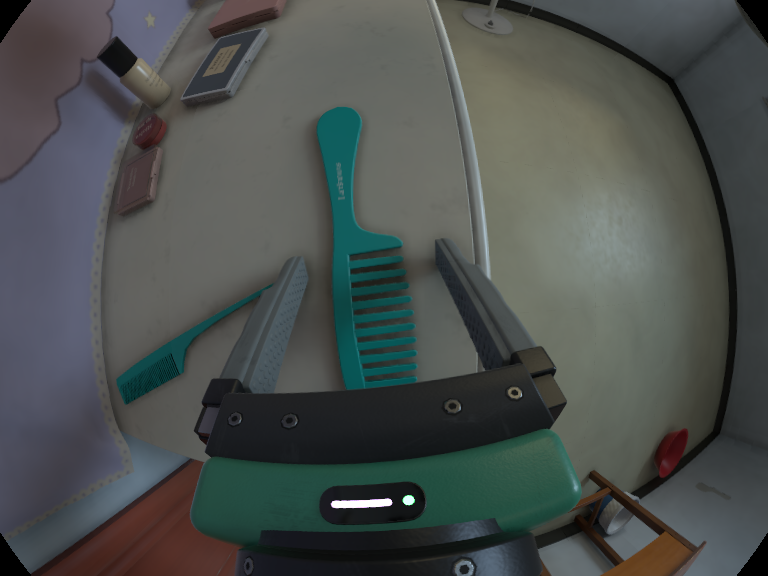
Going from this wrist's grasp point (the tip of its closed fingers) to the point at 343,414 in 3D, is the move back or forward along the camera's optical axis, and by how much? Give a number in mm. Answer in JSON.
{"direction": "back", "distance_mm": 111}

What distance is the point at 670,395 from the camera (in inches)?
34.46

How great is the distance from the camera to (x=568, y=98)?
979 millimetres

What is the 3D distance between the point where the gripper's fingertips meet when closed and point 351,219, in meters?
0.03

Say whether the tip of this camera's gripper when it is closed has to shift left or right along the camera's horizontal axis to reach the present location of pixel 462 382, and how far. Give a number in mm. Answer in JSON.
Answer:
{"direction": "right", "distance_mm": 27}

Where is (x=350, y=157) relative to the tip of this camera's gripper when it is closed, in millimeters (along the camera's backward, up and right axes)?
(-4, 71, -14)

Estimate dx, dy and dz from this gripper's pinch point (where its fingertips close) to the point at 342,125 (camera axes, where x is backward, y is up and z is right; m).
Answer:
(-0.006, 0.100, -0.021)

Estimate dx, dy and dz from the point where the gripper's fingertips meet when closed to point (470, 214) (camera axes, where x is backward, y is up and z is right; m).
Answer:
(-0.007, 0.032, 0.067)

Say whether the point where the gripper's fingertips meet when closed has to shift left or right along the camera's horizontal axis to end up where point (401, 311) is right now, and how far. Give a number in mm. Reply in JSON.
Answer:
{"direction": "right", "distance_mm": 19}

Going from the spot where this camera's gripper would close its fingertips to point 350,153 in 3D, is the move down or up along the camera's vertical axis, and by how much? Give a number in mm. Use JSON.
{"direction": "up", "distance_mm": 74}

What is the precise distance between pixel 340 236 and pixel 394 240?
34 millimetres

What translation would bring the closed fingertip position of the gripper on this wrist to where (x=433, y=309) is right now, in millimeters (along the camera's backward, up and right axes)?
(-3, -31, 40)

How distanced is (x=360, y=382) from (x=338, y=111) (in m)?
0.19

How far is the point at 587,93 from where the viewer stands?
98.4 centimetres

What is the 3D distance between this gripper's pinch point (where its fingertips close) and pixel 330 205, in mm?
46

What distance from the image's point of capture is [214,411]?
6.6 centimetres

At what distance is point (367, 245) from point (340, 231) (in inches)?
0.77

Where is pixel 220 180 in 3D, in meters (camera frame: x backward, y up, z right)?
(-0.177, 0.084, -0.128)

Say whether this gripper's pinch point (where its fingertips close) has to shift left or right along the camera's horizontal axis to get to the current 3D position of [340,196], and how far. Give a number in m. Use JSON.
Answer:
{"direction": "left", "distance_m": 0.020}

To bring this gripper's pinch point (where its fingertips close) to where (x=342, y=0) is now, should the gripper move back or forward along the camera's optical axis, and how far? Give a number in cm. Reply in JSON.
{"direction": "forward", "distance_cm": 2.4}
